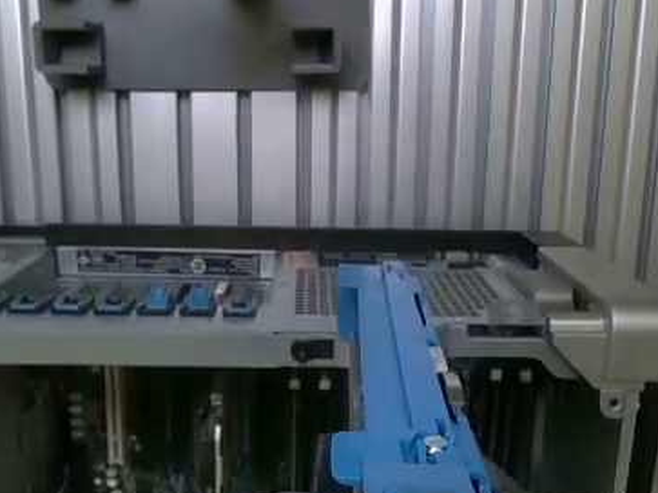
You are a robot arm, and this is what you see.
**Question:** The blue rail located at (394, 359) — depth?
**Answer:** 7.0 inches

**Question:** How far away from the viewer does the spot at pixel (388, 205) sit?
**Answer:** 19.2 inches

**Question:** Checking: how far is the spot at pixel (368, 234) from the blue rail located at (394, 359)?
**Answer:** 11.8 inches

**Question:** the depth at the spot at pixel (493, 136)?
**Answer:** 18.9 inches

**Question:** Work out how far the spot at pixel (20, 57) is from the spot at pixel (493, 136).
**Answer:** 12.3 inches

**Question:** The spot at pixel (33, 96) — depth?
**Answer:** 18.1 inches

